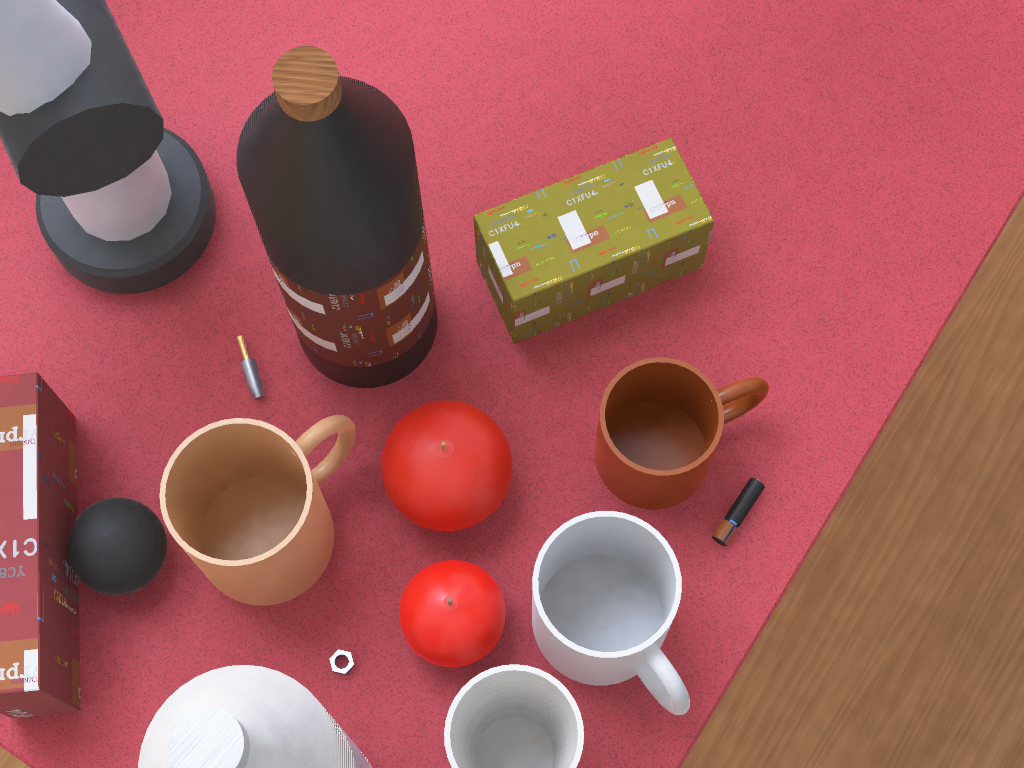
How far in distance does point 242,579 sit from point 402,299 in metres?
0.178

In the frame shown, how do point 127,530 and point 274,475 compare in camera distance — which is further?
point 274,475

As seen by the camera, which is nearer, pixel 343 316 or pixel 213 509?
pixel 343 316

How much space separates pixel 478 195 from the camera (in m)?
1.066

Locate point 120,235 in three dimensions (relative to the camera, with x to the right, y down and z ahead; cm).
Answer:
(-23.9, -9.1, 101.3)

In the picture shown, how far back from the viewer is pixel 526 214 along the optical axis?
0.982m

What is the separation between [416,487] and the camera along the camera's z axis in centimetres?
93.9

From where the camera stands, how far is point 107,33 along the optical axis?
884mm

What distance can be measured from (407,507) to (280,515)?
0.301 feet

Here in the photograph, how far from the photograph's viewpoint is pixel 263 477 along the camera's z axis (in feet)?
3.290

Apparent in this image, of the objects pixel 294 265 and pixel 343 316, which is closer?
pixel 294 265

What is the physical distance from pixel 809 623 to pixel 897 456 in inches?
8.08

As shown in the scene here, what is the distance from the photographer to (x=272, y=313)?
104.1cm

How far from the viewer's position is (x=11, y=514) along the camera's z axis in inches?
35.88

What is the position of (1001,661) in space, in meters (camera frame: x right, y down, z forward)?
(0.497, 0.282, 1.680)

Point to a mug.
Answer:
(665,429)

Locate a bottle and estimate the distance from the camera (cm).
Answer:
(341, 219), 79.9 cm

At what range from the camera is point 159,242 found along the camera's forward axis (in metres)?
1.019

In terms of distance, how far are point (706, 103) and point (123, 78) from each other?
0.396 meters
